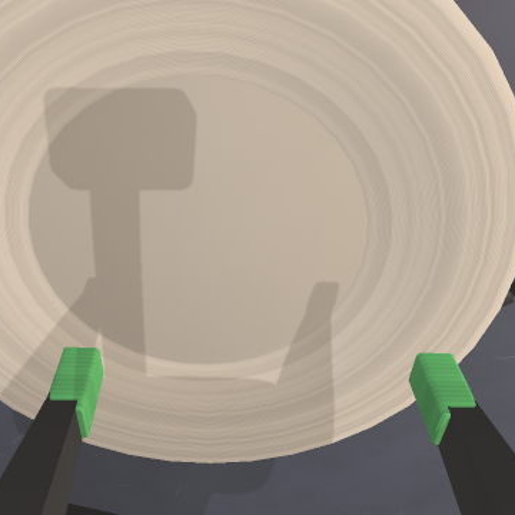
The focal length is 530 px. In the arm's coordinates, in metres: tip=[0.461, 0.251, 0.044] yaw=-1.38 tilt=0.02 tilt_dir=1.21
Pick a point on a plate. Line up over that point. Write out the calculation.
Plate: at (200, 206)
Going straight down, the gripper lands at: (248, 208)
Offset right in the image ≈ -0.017 m
Offset up in the image ≈ 0.000 m
Image right, in the arm's axes = (cos(yaw), sin(yaw)) = (cos(-1.38), sin(-1.38)) = (0.190, -0.982)
Image up, in the arm's axes = (-sin(yaw), cos(yaw)) = (0.982, 0.190)
Move = offset right × image right + offset up × image up = -0.017 × (0.190, -0.982) + 0.000 × (0.982, 0.190) = (-0.003, 0.017) m
Goal = tip + move = (0.461, 0.251) + (-0.003, 0.017) = (0.458, 0.268) m
Distance to move = √((-0.003)² + 0.017²) = 0.017 m
Lined up before moving (within 0.02 m)? 0.017 < 0.02, so yes
